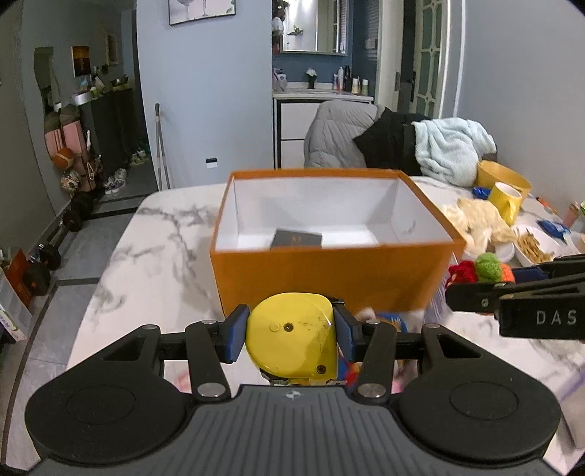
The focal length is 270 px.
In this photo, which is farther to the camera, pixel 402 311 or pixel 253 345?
pixel 402 311

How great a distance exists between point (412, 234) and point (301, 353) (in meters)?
0.305

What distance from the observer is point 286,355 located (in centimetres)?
11.5

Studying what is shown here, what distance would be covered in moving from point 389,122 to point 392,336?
891mm

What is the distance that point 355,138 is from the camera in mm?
875

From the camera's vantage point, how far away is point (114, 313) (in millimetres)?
291

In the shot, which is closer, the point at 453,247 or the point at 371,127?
the point at 453,247

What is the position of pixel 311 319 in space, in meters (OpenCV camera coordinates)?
(0.007, 0.033, 0.123)

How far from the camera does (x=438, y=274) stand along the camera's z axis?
265 millimetres

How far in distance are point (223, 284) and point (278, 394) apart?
0.216 meters

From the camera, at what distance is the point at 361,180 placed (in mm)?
398

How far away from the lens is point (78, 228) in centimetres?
144.9

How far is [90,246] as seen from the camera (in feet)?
4.258

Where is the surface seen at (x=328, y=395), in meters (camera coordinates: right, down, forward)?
(0.008, 0.035, 0.058)

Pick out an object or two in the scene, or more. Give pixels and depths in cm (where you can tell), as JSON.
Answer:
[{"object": "yellow tape measure", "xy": [293, 335], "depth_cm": 11.9}, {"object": "orange box", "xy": [329, 275], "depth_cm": 26.1}, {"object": "chair", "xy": [402, 147]}]

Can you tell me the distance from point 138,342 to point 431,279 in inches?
10.76

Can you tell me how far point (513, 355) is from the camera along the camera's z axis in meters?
0.256

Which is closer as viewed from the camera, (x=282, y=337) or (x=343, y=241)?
(x=282, y=337)
